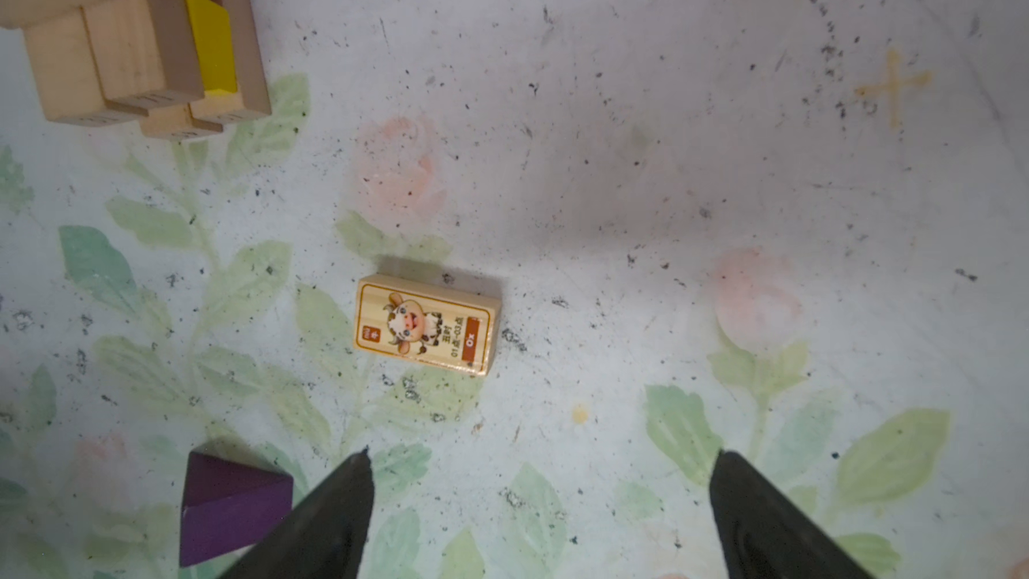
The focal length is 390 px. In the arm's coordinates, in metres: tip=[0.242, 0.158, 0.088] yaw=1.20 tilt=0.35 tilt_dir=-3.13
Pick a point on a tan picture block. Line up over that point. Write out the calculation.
Tan picture block: at (170, 124)
Spot straight below the gripper: (561, 348)
Offset right in the picture ≈ -0.161 m
Offset up in the picture ≈ 0.090 m
Picture right, in the arm's axes = (cos(yaw), sin(yaw)) = (cos(1.20), sin(1.20)) = (0.362, 0.932)
Picture up, in the arm's axes = (-sin(yaw), cos(yaw)) = (-0.932, 0.362)
Move = offset right · picture right + offset up · picture up = -0.161 · (0.362, 0.932) + 0.090 · (-0.932, 0.362) = (-0.142, -0.117) m
Target = tip + move = (0.242, 0.158) + (-0.142, -0.117) = (0.100, 0.041) m
Distance to move = √((-0.142)² + (-0.117)²) = 0.184 m
Lined up to begin with (within 0.02 m)? 0.184 ≥ 0.02, so no
